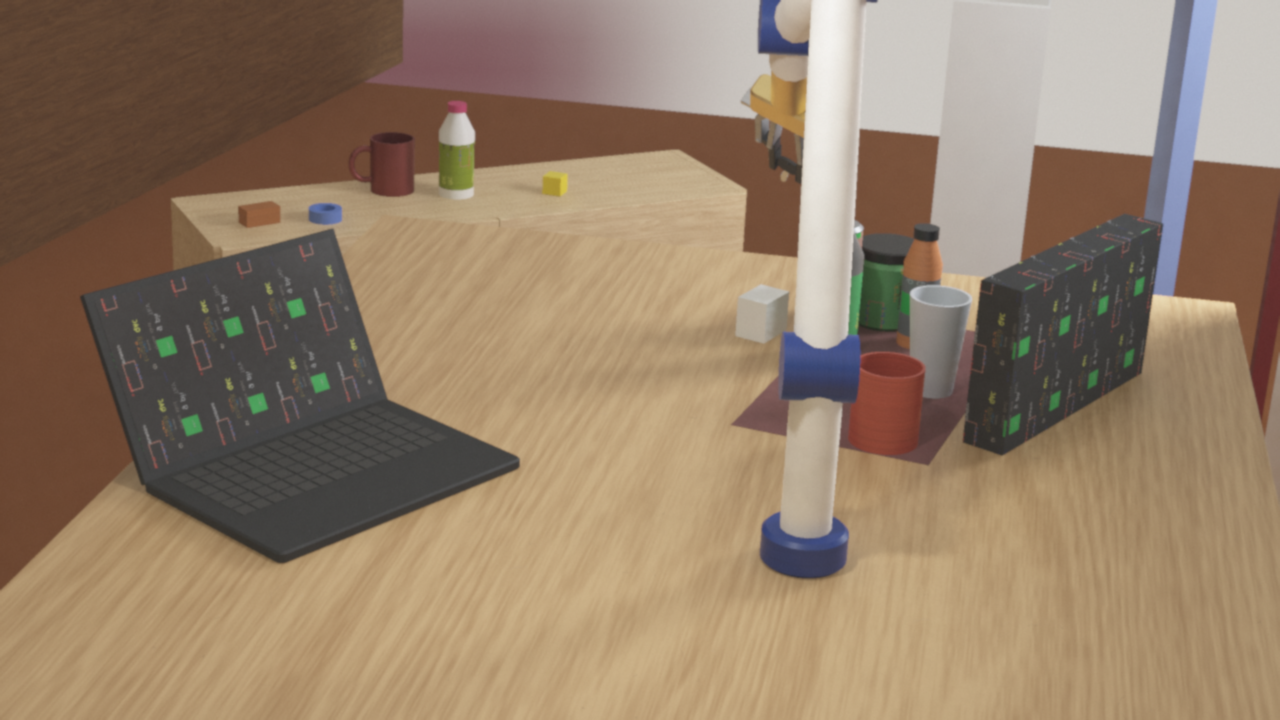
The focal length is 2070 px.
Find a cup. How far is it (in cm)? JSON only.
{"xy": [938, 334], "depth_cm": 228.0}
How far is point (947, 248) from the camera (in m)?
4.014
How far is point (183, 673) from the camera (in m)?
1.700
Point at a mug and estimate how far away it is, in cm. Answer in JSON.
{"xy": [887, 404], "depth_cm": 214.6}
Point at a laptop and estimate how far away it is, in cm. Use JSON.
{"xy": [271, 401], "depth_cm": 211.6}
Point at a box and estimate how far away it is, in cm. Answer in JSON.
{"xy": [1060, 331], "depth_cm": 220.7}
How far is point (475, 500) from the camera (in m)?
2.024
